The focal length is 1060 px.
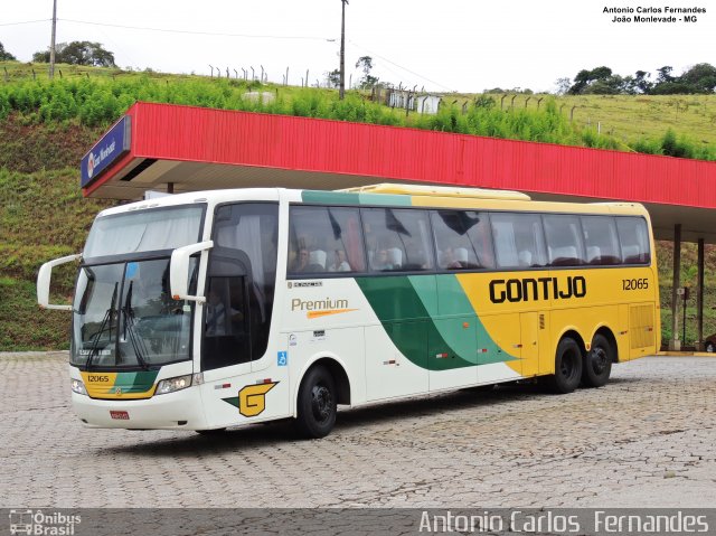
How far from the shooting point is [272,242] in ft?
42.7

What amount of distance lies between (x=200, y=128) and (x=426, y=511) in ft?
55.5

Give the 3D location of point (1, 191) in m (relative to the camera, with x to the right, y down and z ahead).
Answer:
(-18.22, -3.89, 54.34)

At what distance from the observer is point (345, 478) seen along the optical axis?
33.3ft

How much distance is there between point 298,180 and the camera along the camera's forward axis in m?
27.8

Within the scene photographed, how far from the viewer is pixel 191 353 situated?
11.9 meters

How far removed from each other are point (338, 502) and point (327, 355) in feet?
15.8

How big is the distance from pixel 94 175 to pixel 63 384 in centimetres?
770

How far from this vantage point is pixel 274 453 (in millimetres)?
12133

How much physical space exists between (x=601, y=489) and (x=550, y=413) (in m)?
6.12

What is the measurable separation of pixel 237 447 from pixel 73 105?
5186 centimetres

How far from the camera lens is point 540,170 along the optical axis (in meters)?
29.8

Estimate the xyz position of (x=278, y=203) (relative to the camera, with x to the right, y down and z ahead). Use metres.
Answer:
(-1.00, -0.81, 13.23)

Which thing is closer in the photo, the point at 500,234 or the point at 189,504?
the point at 189,504

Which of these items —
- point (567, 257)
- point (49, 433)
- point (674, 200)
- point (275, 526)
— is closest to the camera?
point (275, 526)

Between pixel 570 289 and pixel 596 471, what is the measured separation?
28.7ft

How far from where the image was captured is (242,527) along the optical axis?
26.4 feet

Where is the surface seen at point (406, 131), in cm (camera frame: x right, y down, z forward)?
(125, -350, 2728)

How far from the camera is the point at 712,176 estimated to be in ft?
109

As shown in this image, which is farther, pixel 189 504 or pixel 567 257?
pixel 567 257

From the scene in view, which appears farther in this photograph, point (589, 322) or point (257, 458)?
point (589, 322)

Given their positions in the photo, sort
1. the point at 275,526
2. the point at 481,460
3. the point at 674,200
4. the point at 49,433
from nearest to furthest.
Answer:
the point at 275,526, the point at 481,460, the point at 49,433, the point at 674,200

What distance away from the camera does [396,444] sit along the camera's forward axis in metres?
12.4
